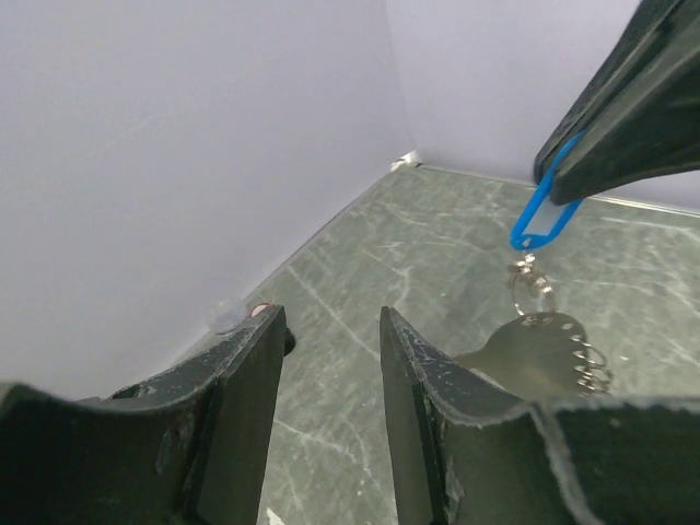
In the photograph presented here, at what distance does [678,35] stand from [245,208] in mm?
620

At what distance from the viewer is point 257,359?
10.0cm

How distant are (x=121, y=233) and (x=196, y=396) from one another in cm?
55.5

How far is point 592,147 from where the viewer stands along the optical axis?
0.12 metres

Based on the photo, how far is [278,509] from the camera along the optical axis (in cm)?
43.7

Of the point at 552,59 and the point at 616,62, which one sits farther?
the point at 552,59

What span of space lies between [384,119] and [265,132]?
0.27 m

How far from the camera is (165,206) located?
58.4 cm

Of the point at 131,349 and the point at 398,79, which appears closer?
the point at 131,349

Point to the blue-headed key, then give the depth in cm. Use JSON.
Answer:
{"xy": [544, 218], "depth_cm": 14.6}

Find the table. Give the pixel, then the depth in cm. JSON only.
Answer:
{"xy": [438, 251], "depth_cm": 65.3}

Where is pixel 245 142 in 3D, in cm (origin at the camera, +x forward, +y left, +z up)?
(64.1, 15.5, 18.4)

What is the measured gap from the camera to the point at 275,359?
12.4 centimetres

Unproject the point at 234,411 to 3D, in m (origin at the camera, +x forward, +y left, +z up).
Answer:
(0.083, 0.022, -0.028)

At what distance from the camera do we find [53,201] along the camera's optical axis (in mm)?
487

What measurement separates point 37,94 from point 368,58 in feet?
1.66

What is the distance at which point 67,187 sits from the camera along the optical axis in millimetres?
493

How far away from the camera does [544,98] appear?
2.140ft

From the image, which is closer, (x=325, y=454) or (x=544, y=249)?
(x=325, y=454)
